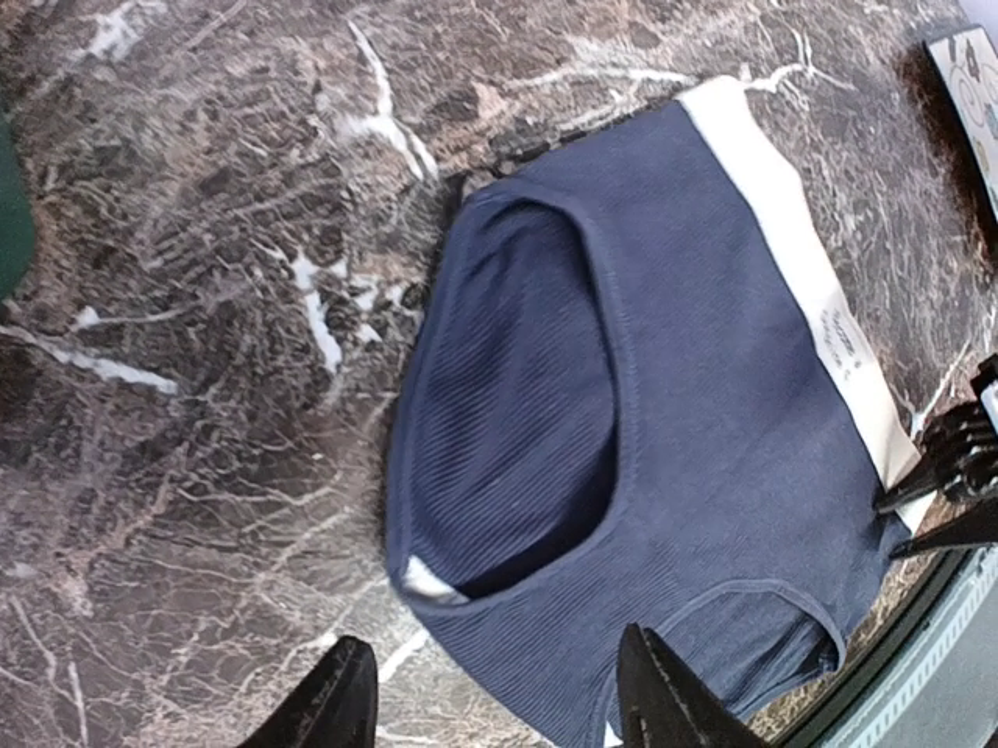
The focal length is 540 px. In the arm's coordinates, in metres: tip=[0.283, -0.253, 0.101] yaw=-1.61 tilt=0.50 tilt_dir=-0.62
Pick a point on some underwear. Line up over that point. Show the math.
Underwear: at (702, 437)
Where the gripper would land: (423, 537)
Offset right in the picture ≈ 0.112 m
Offset up in the picture ≈ 0.027 m
Picture right, in the arm's axes = (cos(yaw), sin(yaw)) = (cos(-1.61), sin(-1.61)) = (-0.039, -0.999)
Picture up, in the arm's axes = (-sin(yaw), cos(yaw)) = (0.999, -0.039)
Move = offset right × picture right + offset up × picture up = 0.112 × (-0.039, -0.999) + 0.027 × (0.999, -0.039) = (0.023, -0.113) m
Target = tip + move = (0.283, -0.253) + (0.023, -0.113) = (0.306, -0.366) m
Length of the move = √(0.023² + (-0.113)²) = 0.115 m
Lined up before the move (within 0.02 m)? 0.115 ≥ 0.02, so no
